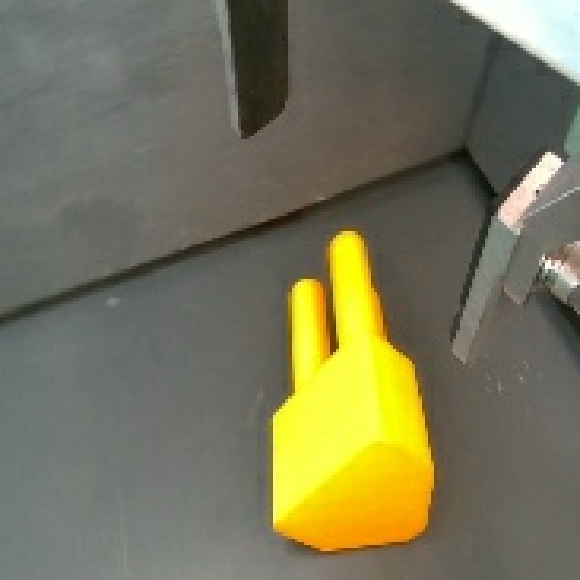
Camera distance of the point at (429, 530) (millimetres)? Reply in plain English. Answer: Estimated at 221 millimetres.
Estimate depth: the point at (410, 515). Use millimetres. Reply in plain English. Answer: 200 millimetres from the camera.
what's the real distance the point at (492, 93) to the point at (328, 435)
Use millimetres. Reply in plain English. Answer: Somewhere around 231 millimetres.
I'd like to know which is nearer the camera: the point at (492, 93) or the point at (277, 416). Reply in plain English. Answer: The point at (277, 416) is nearer.
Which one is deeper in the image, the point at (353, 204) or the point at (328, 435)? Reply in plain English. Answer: The point at (353, 204) is farther.
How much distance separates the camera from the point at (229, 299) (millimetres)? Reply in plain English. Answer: Somewhere near 300 millimetres.
